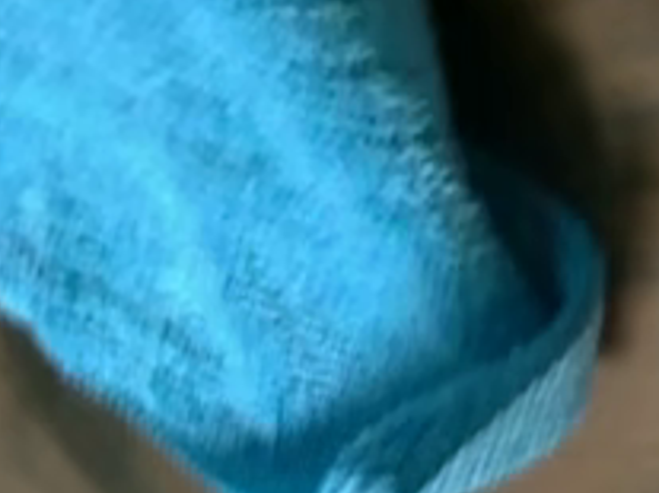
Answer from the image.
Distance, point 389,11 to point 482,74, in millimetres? Roughly 22 mm
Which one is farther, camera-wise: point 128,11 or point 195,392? Point 195,392
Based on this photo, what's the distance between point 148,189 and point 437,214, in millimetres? Roughly 56 mm
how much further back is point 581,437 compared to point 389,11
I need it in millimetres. Roughly 34 mm
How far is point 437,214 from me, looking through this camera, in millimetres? Roughly 119 mm
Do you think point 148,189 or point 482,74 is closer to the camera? Point 482,74
